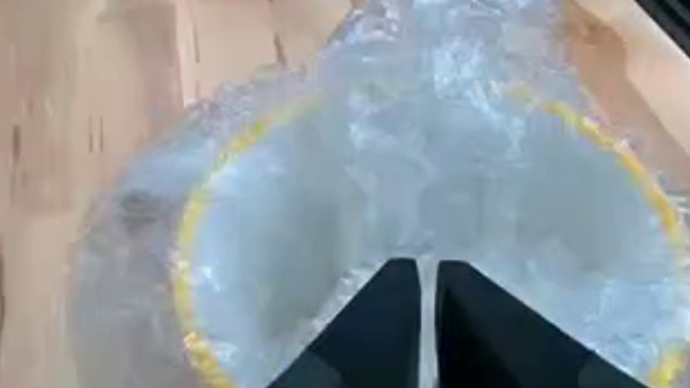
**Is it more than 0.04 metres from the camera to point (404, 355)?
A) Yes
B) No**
A) Yes

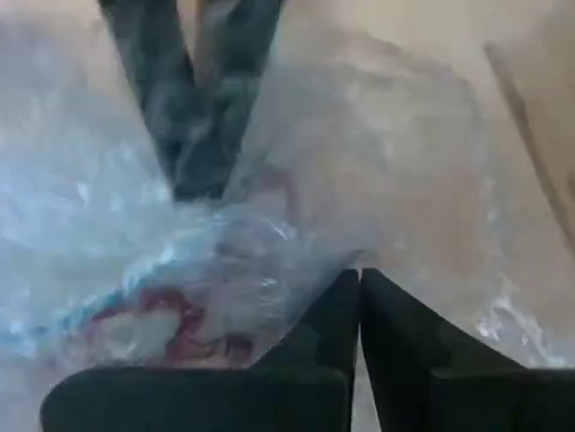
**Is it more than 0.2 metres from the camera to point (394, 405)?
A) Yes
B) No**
B) No

